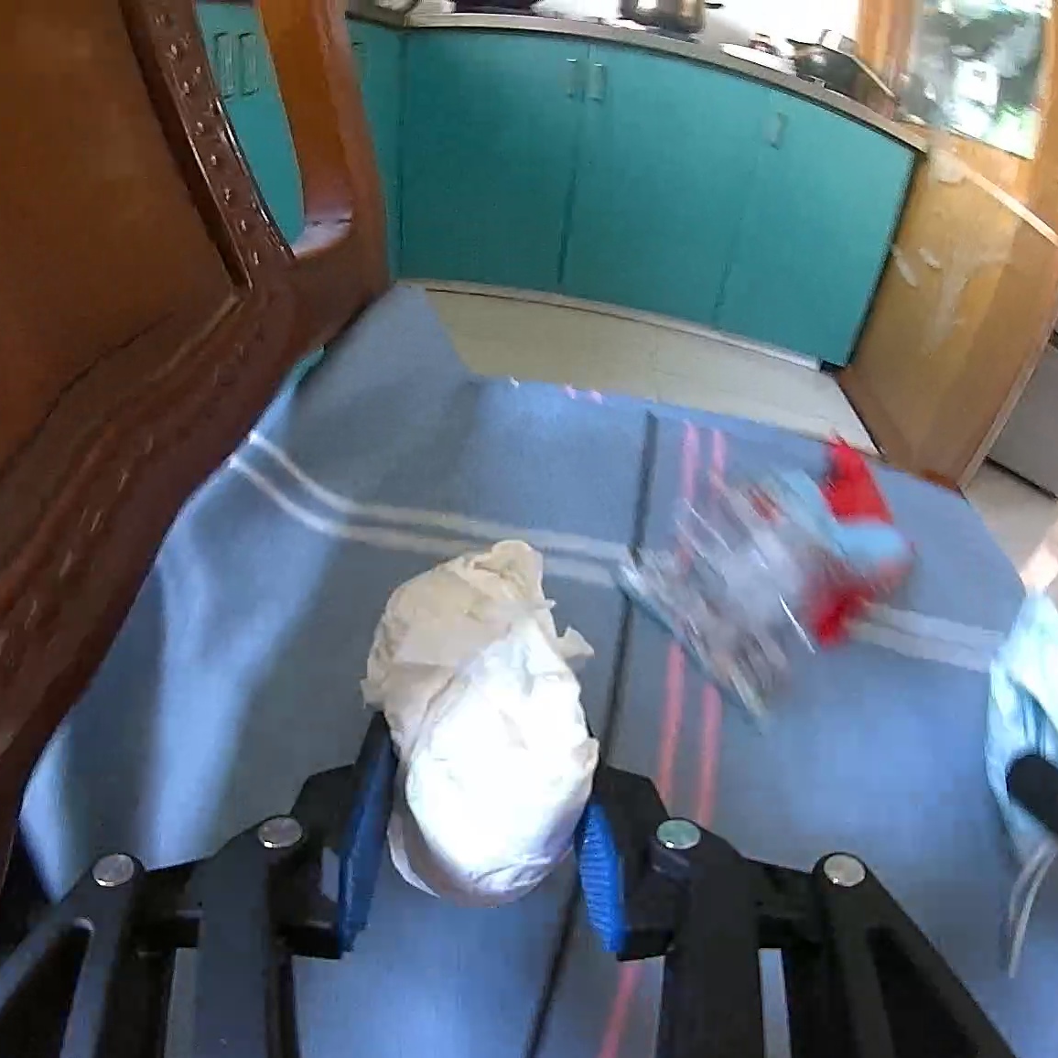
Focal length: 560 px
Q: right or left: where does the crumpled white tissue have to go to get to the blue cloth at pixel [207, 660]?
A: left
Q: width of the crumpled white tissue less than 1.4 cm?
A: no
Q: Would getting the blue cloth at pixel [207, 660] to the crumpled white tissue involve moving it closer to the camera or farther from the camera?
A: closer
